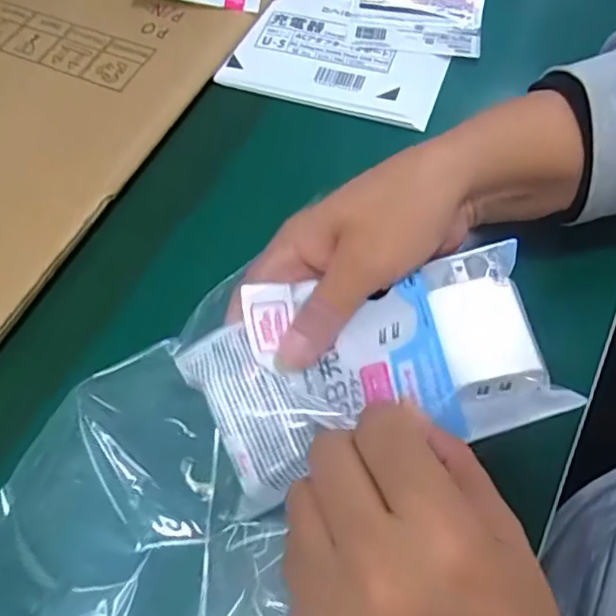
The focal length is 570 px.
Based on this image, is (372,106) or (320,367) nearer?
(320,367)

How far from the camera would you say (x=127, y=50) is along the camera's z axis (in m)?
0.42

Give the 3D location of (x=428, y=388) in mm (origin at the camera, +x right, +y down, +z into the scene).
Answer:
(49, 33, 231)

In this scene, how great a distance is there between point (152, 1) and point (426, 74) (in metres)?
0.22

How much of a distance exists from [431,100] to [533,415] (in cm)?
24.8

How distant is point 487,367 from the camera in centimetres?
22.7

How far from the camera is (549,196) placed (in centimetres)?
27.8

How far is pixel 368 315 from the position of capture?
0.26 m

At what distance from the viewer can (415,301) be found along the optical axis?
0.819 ft

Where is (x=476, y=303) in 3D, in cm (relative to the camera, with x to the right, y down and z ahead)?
(7.3, -0.2, 24.3)

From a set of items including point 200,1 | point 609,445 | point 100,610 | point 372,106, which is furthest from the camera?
point 609,445

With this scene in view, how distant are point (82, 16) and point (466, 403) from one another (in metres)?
0.41

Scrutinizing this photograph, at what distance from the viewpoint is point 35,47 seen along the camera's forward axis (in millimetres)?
430

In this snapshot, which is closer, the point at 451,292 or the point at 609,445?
the point at 451,292

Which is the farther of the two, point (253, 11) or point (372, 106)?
point (253, 11)

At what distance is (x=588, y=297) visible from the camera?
13.60 inches

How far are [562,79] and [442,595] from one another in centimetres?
23.4

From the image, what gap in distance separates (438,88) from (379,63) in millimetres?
48

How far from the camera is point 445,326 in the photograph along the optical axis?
0.795ft

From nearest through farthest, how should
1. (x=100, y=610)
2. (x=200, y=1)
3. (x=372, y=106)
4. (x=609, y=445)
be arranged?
(x=100, y=610) → (x=372, y=106) → (x=200, y=1) → (x=609, y=445)

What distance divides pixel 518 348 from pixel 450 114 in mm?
221

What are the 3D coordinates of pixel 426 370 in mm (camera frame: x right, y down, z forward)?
(50, 26, 236)

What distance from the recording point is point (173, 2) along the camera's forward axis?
43.6 centimetres
